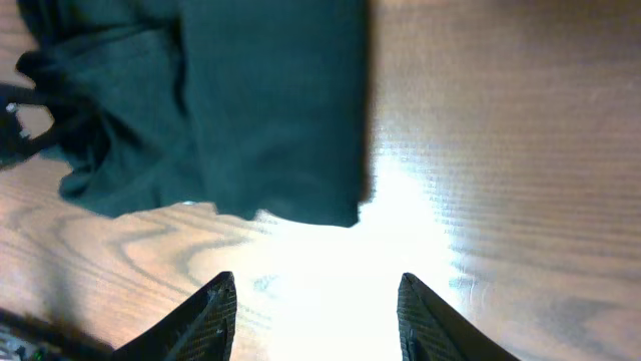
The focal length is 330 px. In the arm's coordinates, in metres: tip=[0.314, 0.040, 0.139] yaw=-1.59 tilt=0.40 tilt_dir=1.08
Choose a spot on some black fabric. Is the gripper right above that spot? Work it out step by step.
Black fabric: pixel (221, 81)
Going straight down, the gripper lands at: (393, 179)
Error right in the image ≈ -0.132 m
Error up in the image ≈ 0.068 m
Image right, in the arm's axes = (cos(yaw), sin(yaw)) = (cos(-1.59), sin(-1.59)) = (-0.019, -1.000)
Image up, in the arm's axes = (-sin(yaw), cos(yaw)) = (1.000, -0.019)
Move = error right × image right + error up × image up = -0.132 × (-0.019, -1.000) + 0.068 × (1.000, -0.019) = (0.071, 0.131) m
Goal = tip + move = (0.314, 0.040) + (0.071, 0.131) = (0.385, 0.171) m
Length of the move = √(0.071² + 0.131²) = 0.149 m
Lined up (within 0.02 m)? 0.149 ≥ 0.02, so no
